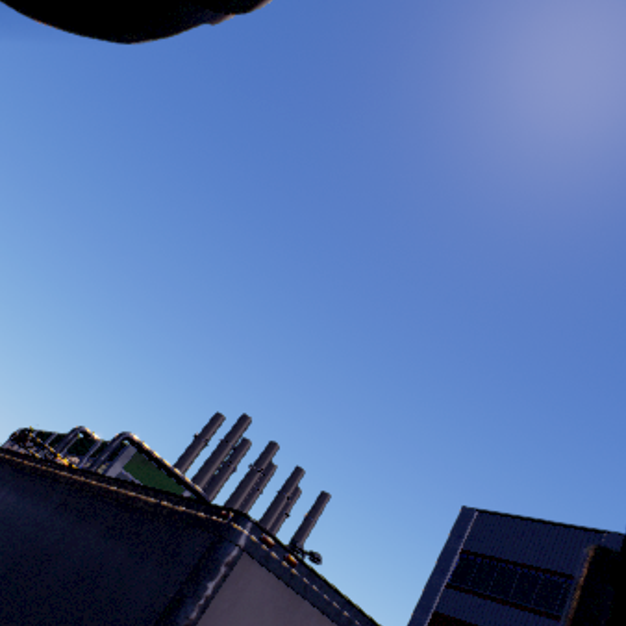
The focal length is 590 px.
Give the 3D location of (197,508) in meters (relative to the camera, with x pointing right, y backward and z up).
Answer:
(-0.94, -5.09, -1.67)

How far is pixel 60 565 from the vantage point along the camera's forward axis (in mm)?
5783

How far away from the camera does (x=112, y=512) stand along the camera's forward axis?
5.96 meters

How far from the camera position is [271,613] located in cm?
455

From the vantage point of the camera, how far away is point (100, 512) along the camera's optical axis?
611cm

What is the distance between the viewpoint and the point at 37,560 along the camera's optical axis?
20.3 ft

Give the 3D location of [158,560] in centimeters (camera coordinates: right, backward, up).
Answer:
(-118, -478, -197)

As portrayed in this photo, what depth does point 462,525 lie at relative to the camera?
29353 mm

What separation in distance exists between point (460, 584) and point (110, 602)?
86.7ft

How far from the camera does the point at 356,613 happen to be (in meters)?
5.10

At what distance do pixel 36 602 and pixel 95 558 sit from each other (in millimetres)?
672

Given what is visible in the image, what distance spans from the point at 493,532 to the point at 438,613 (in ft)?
15.6

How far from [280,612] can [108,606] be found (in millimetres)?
1334

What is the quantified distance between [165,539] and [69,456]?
244 ft

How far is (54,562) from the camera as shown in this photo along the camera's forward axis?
591 centimetres

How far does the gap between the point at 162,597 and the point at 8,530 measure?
12.5 ft

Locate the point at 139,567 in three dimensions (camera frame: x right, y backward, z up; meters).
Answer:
(-1.35, -4.88, -2.07)

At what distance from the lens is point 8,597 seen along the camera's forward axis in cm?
596
